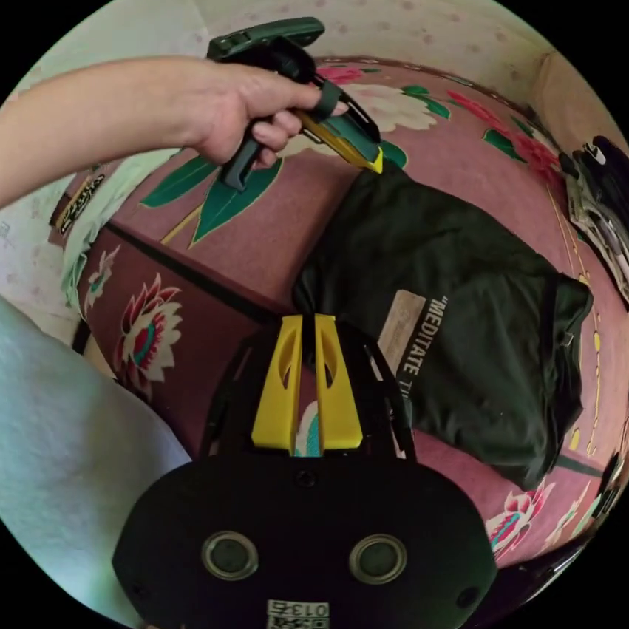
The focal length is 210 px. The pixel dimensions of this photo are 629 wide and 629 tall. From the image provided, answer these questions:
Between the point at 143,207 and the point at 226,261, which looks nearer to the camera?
the point at 226,261

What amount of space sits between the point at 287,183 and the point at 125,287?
1.348 ft

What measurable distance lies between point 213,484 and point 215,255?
0.34 meters

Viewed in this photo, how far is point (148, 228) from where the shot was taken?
0.38 m

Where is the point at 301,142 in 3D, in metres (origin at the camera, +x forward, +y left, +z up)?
(0.392, 0.026, 0.408)

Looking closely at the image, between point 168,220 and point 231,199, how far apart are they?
16.7cm

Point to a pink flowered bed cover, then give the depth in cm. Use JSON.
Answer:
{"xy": [272, 232], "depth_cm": 31.6}

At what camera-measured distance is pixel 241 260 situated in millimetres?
307

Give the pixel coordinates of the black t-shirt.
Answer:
(479, 284)

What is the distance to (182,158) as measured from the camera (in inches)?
18.43

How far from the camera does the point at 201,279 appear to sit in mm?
306

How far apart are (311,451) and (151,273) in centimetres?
42.6

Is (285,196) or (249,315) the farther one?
(285,196)

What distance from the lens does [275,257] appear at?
30.1 centimetres

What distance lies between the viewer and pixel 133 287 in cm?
33.0

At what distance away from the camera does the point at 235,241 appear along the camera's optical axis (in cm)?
32.0

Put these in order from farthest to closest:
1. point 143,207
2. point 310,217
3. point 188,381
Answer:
point 143,207
point 310,217
point 188,381

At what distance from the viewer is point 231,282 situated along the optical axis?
11.69 inches

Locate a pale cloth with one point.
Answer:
(94, 202)

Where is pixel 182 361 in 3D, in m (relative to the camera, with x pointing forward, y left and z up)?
(0.269, 0.201, -0.071)
